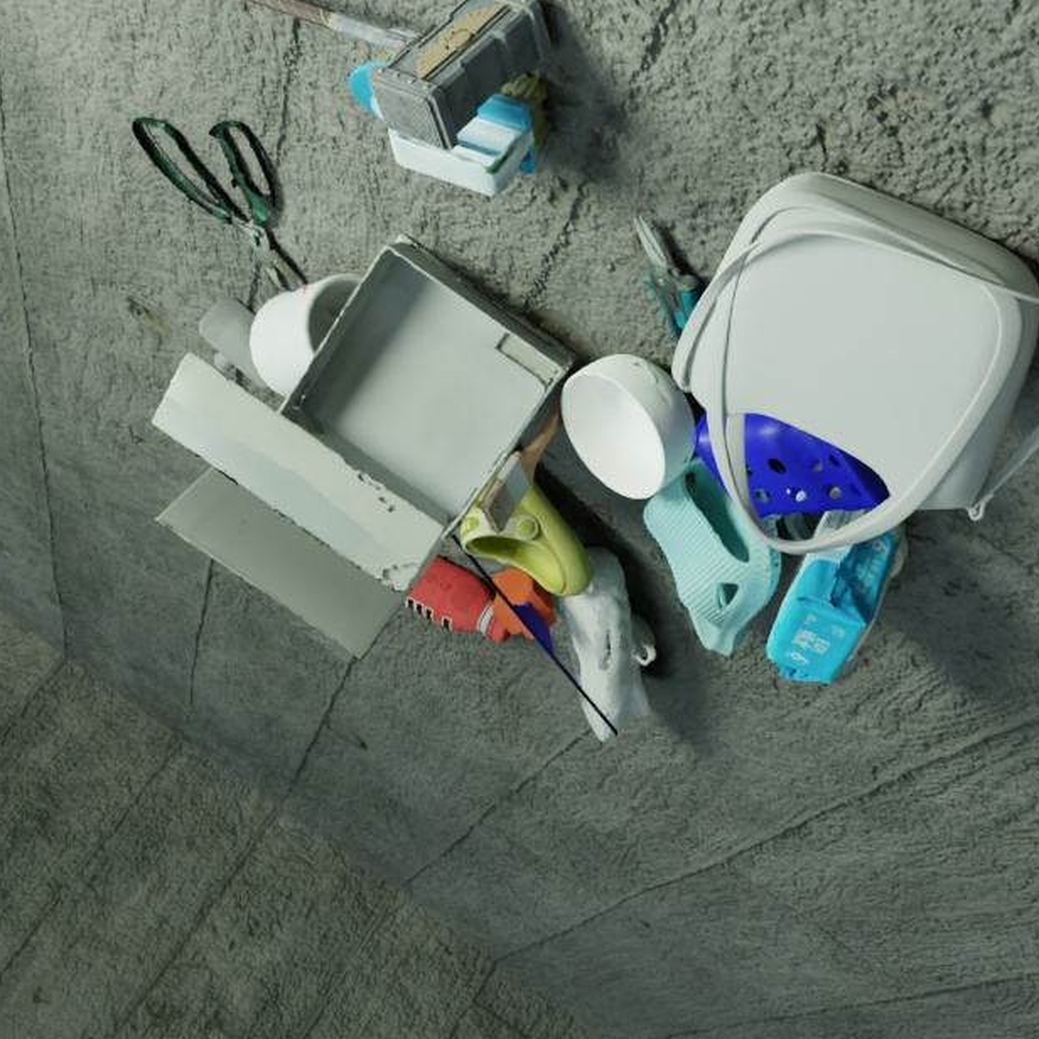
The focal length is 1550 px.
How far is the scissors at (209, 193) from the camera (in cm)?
126.3
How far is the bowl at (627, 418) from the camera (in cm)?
111.2
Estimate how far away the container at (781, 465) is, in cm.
99.5
